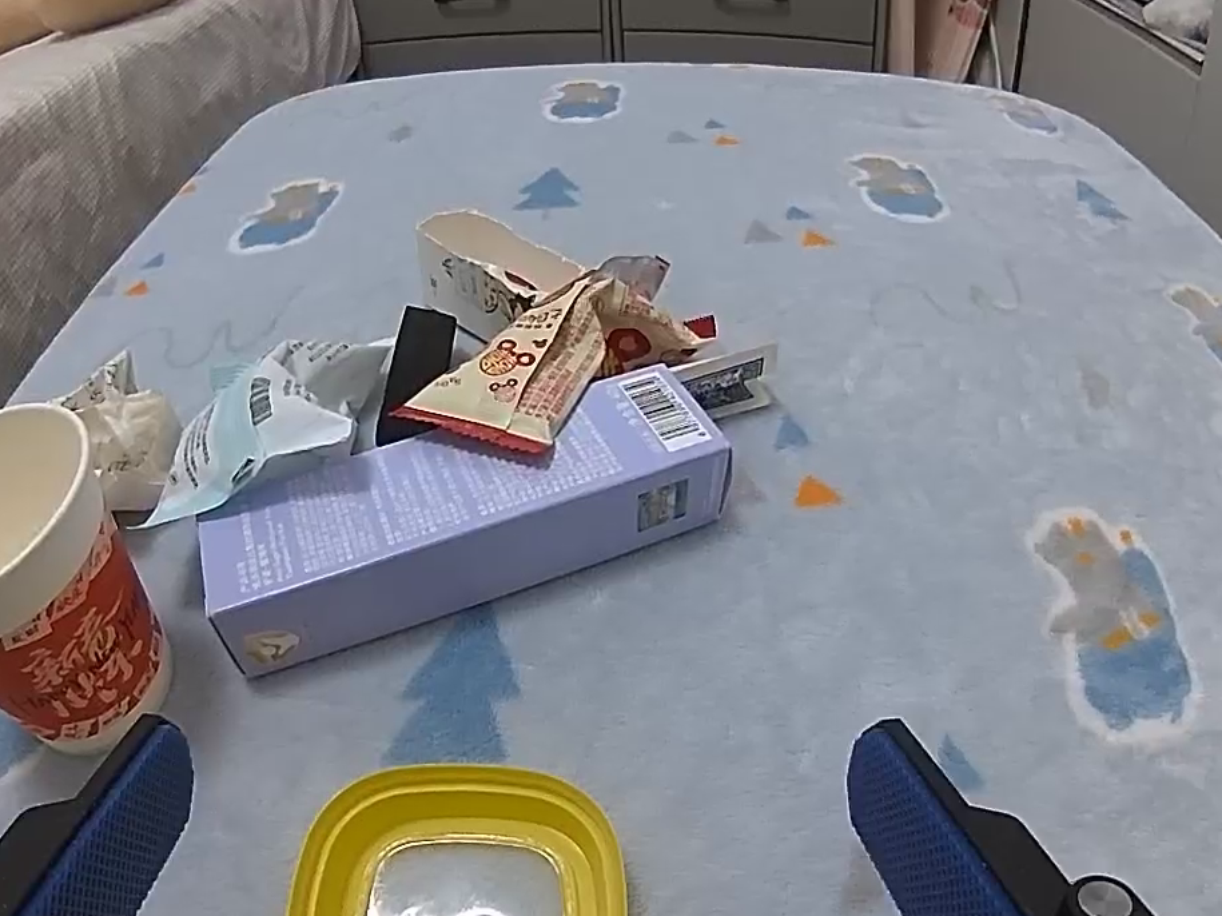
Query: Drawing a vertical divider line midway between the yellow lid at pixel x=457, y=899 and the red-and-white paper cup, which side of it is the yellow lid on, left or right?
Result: Right
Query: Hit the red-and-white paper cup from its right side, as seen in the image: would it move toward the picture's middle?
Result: No
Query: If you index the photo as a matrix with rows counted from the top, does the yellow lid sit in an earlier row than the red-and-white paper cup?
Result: No
